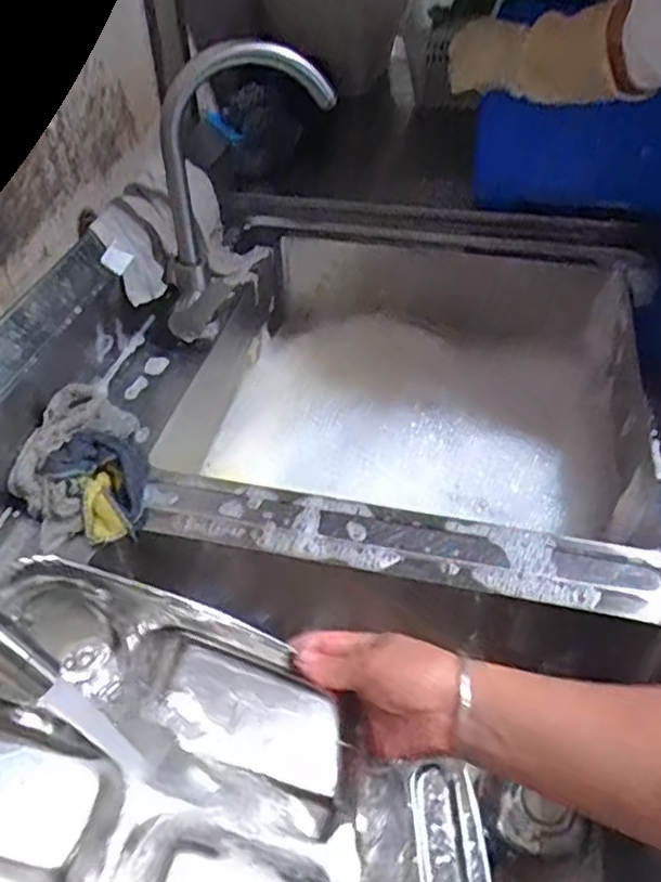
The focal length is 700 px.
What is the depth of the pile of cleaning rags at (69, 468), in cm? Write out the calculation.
Edges: (91, 385), (91, 547)
Physical size ≈ 15.2 cm
Size in the image = 547 - 385 = 162 px
Depth = focal length · physical size / size in the image = 700 · 15.2 / 162 = 65.7 cm
